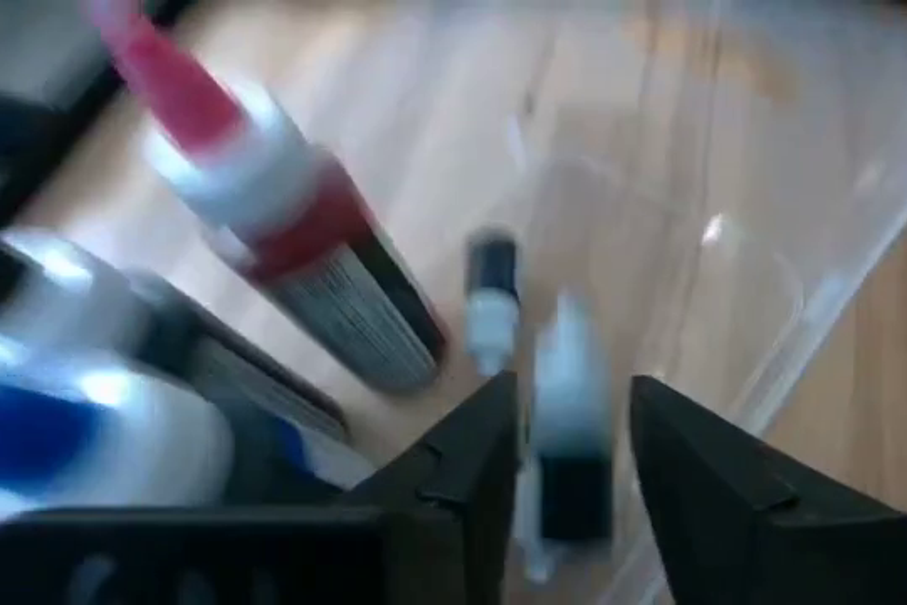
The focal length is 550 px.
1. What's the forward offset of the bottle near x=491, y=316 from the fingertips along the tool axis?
~0.061 metres.
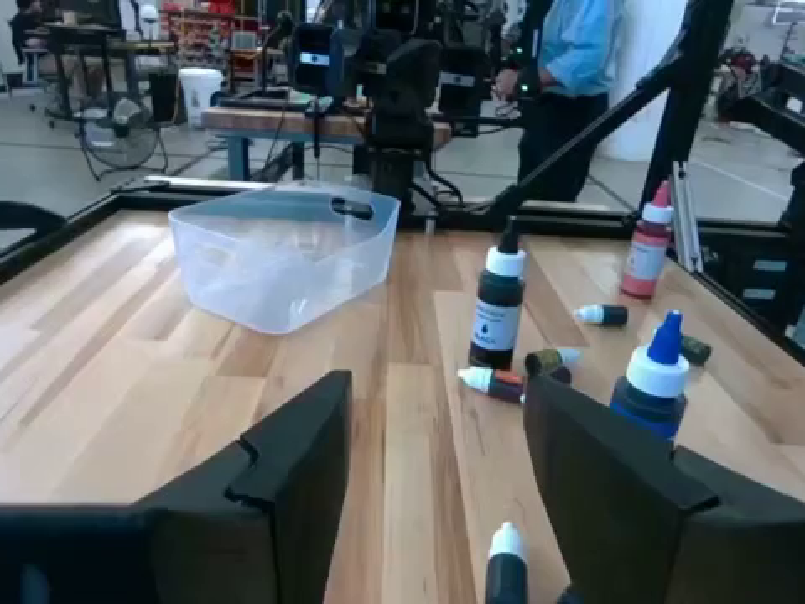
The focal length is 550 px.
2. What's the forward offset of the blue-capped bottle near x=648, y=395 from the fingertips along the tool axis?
~0.133 metres.
